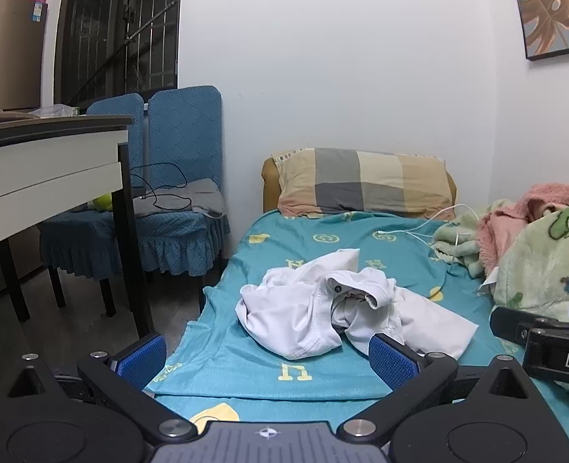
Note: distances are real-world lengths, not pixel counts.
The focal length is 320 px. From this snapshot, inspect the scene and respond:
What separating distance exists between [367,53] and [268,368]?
1.36 meters

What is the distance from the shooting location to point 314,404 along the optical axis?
0.33m

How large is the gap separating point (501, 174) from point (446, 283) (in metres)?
0.97

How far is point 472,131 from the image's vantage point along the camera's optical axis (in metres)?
1.27

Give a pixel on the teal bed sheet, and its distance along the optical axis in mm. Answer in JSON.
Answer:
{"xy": [307, 232], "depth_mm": 928}

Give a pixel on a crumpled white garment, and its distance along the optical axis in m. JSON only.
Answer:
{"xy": [350, 304], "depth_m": 0.433}

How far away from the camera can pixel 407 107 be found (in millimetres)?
1275

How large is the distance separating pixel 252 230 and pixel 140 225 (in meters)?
0.42

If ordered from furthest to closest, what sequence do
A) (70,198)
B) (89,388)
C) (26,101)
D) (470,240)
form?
(26,101) → (470,240) → (70,198) → (89,388)

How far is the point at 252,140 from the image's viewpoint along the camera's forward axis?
1.39 m

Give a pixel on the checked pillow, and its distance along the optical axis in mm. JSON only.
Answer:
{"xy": [362, 182], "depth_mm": 1135}

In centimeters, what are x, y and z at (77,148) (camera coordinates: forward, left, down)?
(54.9, 43.5, -18.9)

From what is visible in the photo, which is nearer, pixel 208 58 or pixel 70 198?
pixel 70 198

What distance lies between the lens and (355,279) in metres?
0.42

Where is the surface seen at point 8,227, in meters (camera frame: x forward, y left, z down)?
(0.386, 0.473, -0.021)

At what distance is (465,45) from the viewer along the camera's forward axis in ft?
3.75

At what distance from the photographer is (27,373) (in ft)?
0.21

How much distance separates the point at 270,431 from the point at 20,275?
1.92 meters

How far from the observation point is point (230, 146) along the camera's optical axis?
1.41 m

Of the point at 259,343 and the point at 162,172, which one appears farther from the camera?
the point at 162,172
